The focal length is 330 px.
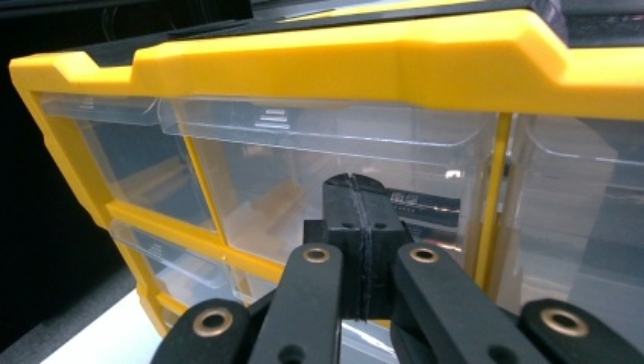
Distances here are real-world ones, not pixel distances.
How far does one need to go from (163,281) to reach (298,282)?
240 mm

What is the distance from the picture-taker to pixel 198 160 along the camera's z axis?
0.150m

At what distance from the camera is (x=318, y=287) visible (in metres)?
0.062

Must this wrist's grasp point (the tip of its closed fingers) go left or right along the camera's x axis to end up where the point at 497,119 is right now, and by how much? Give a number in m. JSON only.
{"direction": "right", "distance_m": 0.031}

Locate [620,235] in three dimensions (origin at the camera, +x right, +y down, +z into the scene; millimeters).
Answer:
(72, 13, 78)

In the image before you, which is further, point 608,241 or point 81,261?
point 81,261

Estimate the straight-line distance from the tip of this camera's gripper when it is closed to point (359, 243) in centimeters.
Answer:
3.3

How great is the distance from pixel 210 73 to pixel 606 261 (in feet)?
0.384

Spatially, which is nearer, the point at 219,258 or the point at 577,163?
the point at 577,163

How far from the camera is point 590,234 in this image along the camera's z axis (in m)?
0.082

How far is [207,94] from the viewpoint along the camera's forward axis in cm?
11.5

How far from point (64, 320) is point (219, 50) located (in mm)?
1501

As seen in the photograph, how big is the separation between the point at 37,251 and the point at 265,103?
4.388 feet

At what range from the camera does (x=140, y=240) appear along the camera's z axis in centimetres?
22.4

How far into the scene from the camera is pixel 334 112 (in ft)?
0.271

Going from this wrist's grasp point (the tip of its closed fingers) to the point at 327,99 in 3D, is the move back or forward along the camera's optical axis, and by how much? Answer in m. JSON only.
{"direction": "back", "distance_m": 0.021}

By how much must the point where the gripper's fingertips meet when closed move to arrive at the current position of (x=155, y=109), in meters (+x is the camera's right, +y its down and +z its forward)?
(-0.075, -0.035, 0.020)

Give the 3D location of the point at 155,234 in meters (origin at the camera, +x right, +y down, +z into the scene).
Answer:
(-0.106, 0.034, 0.210)

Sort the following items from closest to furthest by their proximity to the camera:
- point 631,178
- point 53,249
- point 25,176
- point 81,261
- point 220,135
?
point 631,178
point 220,135
point 25,176
point 53,249
point 81,261

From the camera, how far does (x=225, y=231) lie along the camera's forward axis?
0.171m

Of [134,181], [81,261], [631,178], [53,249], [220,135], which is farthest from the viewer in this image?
[81,261]

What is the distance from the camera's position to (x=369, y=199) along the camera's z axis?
94 millimetres

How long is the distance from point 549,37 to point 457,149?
0.085ft

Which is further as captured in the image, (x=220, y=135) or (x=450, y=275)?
(x=220, y=135)

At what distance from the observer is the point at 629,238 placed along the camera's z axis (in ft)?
0.255

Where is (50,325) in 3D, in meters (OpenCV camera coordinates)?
(-0.960, 0.512, 1.165)

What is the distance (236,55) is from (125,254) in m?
0.227
